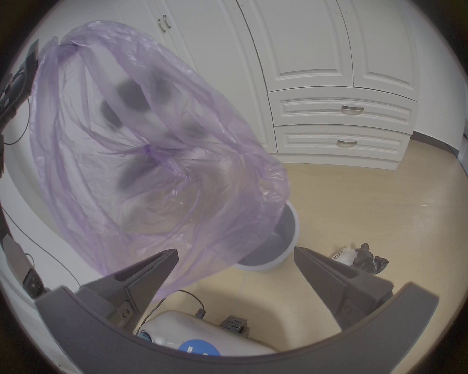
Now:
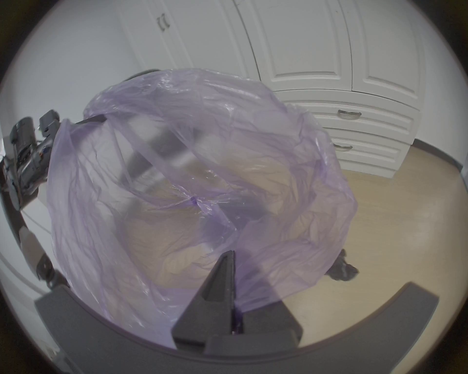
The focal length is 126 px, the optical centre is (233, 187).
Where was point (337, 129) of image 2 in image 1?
[341, 125]
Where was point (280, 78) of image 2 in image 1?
[284, 76]
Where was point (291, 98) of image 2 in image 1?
[295, 96]
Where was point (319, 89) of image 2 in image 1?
[323, 86]
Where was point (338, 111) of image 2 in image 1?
[342, 107]
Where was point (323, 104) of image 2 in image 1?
[327, 101]
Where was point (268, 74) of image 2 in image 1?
[271, 73]
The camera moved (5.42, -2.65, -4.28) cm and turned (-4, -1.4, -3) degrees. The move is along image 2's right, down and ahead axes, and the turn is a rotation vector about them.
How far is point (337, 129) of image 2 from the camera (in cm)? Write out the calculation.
Same point in image 1: (341, 125)
Lens distortion: too large to triangulate
Depth ≈ 46.7 cm
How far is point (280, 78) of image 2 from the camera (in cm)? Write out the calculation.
Same point in image 1: (284, 76)
Lens distortion: too large to triangulate
Depth ≈ 42.4 cm
